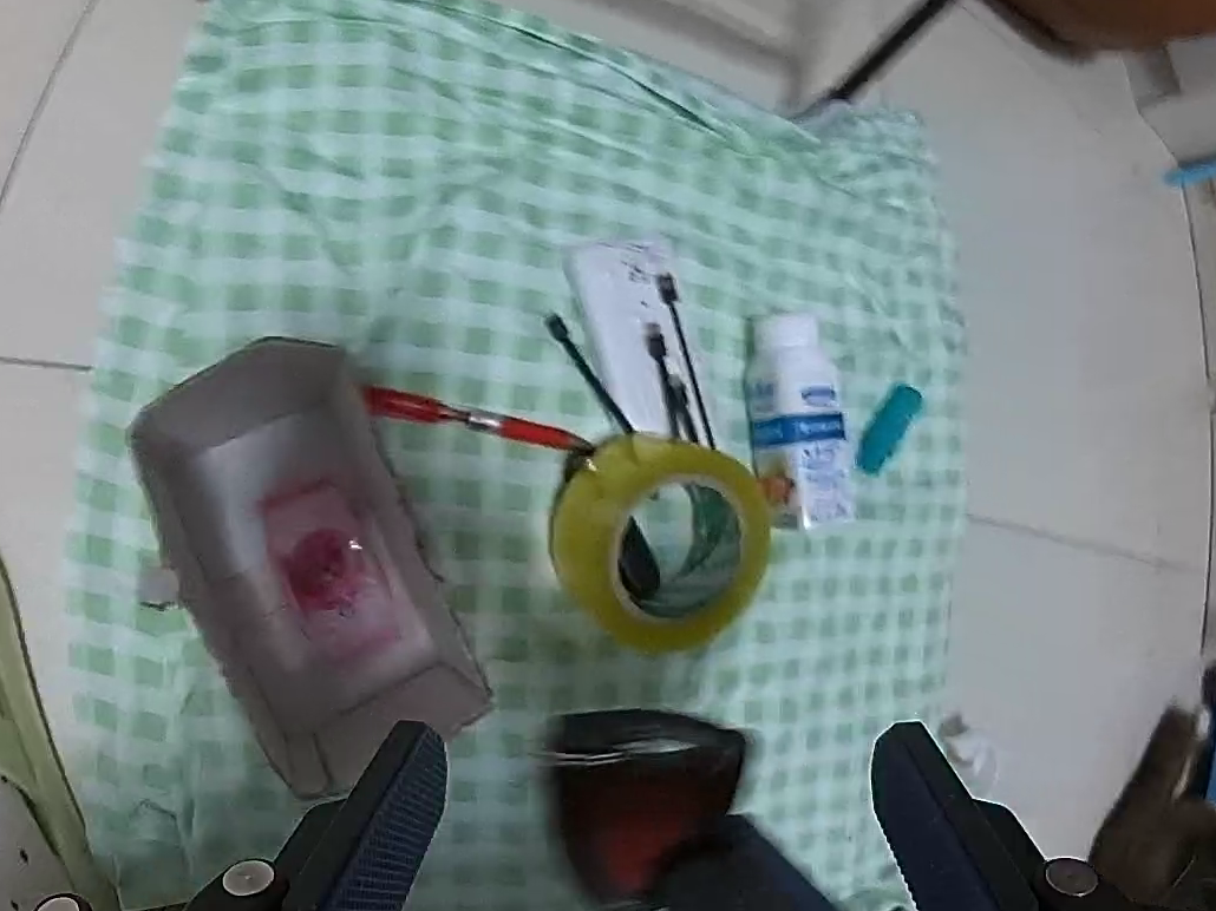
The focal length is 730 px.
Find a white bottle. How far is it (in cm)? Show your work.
Location: (801, 441)
Edge pixels: (778, 316), (813, 526)
Size in pixels = √((813 - 778)² + (526 - 316)²) = 213 px
Physical size ≈ 13.3 cm
Depth = focal length × physical size / size in pixels = 730 × 13.3 / 213 = 45.6 cm
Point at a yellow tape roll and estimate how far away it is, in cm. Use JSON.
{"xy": [631, 469], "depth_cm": 37.5}
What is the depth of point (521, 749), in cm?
39.4
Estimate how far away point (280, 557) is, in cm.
32.0
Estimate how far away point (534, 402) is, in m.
0.392
